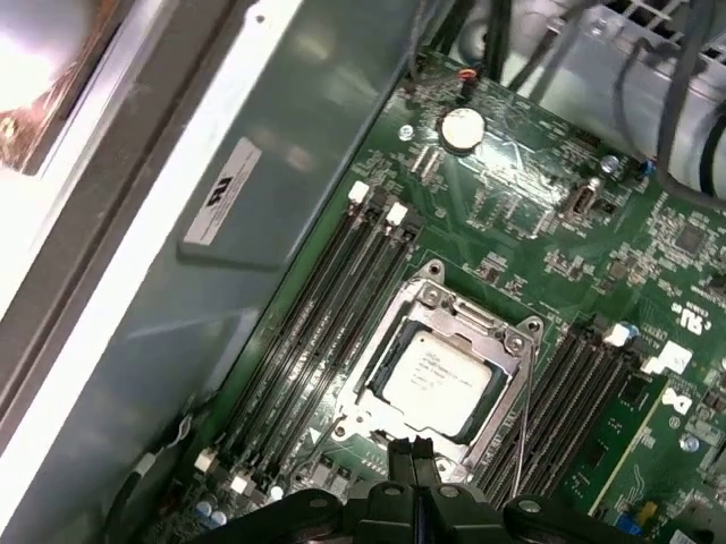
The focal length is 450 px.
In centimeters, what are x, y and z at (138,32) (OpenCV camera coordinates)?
(-12.5, -14.0, 25.0)

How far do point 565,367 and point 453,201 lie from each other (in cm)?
9.8

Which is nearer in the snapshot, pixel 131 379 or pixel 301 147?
pixel 131 379

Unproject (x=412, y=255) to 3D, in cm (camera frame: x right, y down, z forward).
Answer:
(2.6, -1.2, 22.4)

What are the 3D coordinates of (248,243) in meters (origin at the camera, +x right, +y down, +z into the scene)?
(-0.039, -0.013, 0.157)

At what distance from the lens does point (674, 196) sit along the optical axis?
0.217m

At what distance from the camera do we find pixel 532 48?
0.238 m

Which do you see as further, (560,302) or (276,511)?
(560,302)

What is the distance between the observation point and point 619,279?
218mm

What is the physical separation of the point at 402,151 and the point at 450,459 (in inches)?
6.02

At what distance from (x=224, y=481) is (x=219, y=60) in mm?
193

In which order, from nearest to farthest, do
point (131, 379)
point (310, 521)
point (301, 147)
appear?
1. point (310, 521)
2. point (131, 379)
3. point (301, 147)

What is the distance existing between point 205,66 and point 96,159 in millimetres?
25

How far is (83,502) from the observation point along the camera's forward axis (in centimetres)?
14.0

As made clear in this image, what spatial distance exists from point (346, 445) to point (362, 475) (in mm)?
17

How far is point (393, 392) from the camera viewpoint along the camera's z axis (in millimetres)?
216

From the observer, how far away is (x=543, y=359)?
21.9 cm

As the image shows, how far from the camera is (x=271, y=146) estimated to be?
0.429 ft

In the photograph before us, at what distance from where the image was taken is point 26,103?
25.3cm

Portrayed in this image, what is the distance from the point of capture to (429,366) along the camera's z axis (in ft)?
0.705

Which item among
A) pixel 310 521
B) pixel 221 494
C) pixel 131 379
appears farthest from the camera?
pixel 221 494

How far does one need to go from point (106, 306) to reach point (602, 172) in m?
0.223
